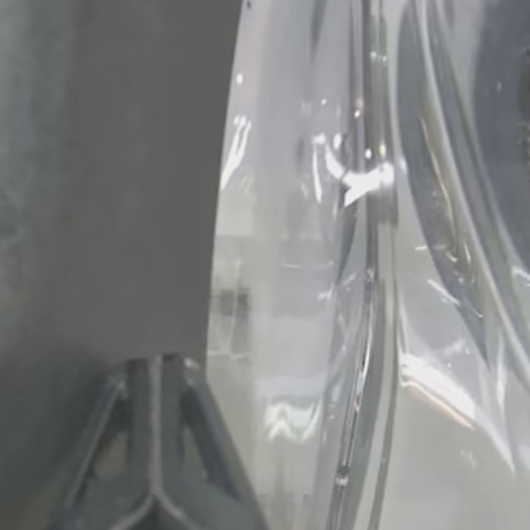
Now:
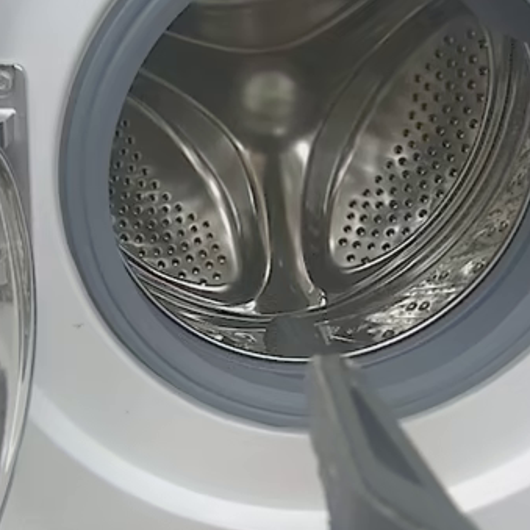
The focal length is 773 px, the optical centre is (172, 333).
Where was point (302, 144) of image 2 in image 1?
out of view
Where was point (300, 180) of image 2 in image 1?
out of view
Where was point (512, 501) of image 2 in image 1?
out of view
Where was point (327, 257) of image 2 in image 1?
out of view
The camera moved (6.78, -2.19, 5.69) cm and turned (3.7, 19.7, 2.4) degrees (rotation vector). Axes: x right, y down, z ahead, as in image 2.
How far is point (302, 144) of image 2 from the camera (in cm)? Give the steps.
In image 1: out of view, so can't triangulate
Depth ~ 82.6 cm
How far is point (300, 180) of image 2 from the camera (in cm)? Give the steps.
In image 1: out of view, so can't triangulate
Depth ~ 82.7 cm
